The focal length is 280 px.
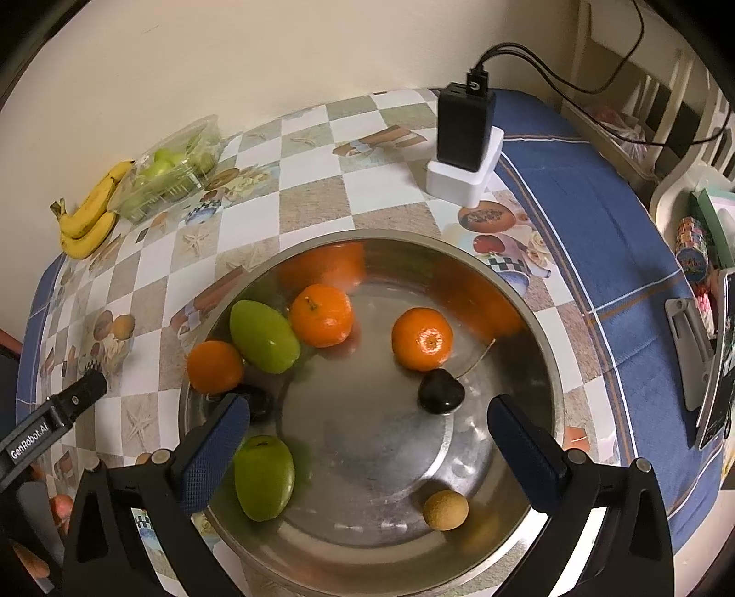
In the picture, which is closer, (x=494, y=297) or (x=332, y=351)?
(x=494, y=297)

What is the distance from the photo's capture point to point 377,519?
142 mm

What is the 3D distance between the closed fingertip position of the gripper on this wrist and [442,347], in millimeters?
53

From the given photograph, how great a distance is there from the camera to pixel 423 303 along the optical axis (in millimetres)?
190

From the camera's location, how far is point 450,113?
0.160 meters

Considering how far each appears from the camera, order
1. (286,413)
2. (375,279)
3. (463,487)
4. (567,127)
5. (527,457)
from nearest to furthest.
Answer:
(527,457) → (463,487) → (286,413) → (375,279) → (567,127)

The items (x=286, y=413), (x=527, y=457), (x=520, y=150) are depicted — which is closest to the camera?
(x=527, y=457)

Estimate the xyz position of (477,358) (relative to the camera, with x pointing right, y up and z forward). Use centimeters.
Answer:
(7.2, -2.7, 17.1)

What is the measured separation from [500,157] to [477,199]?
0.306 feet

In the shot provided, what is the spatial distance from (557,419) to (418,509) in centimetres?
9.8

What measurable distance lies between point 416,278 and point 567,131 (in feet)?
1.207

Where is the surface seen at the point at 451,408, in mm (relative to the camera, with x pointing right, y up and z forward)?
(48, -52, 148)

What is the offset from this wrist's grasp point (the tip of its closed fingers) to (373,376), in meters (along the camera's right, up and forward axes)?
(0.003, -0.003, 0.050)

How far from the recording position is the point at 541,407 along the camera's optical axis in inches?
5.18

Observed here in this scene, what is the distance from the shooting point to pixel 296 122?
0.318m

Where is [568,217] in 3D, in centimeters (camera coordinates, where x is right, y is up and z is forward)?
(19.3, 9.4, 20.6)

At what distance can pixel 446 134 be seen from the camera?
0.586 feet

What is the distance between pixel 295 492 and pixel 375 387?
9.1 cm

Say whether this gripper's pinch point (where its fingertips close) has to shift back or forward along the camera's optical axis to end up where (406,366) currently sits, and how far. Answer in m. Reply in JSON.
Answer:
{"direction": "forward", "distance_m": 0.035}

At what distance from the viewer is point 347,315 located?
0.567ft

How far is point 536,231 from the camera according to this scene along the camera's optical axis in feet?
0.669

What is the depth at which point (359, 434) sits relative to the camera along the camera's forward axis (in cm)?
16.6

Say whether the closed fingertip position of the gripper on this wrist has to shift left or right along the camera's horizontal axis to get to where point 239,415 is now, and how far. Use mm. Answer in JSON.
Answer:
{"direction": "left", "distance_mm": 50}

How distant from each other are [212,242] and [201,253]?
0.016 meters

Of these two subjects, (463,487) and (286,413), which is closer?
(463,487)

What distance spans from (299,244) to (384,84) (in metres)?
0.336

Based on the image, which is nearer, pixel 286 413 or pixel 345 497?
pixel 345 497
